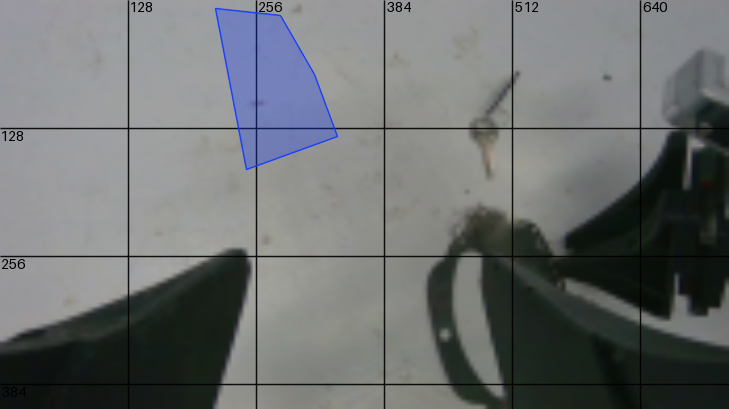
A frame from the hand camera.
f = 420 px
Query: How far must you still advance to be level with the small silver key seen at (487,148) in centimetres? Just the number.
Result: 18.6
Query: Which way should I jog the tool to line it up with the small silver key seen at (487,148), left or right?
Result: right
